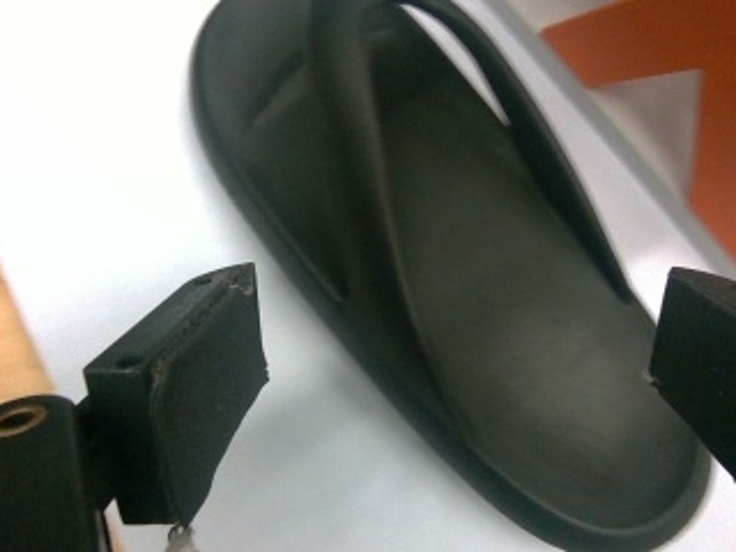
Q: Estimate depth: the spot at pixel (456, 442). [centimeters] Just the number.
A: 16.4
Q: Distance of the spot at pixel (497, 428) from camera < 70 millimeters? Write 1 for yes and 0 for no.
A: 0
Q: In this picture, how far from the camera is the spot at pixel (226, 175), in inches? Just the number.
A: 8.3
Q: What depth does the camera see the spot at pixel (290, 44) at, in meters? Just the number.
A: 0.229
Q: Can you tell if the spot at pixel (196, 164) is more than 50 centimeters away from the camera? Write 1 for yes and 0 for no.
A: 0
